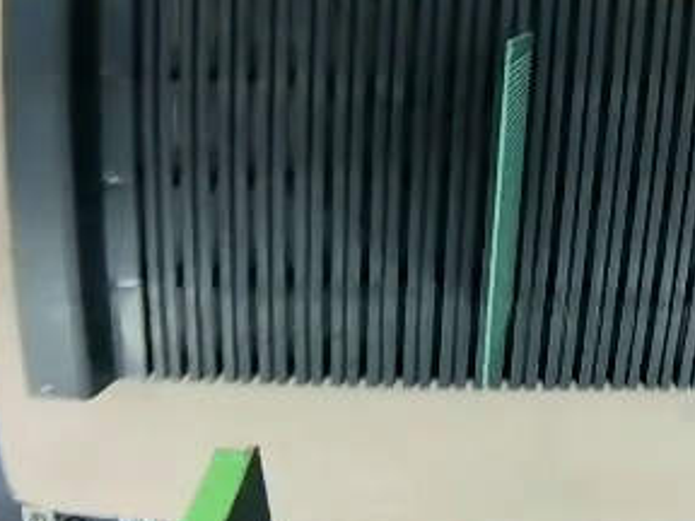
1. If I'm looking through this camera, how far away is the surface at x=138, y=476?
Roughly 425 millimetres from the viewpoint.
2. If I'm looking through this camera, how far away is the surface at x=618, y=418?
Roughly 401 millimetres from the viewpoint.
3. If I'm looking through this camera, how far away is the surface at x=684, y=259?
Roughly 353 millimetres from the viewpoint.
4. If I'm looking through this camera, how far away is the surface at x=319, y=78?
Roughly 337 millimetres from the viewpoint.
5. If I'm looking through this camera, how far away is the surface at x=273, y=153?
Roughly 350 millimetres from the viewpoint.
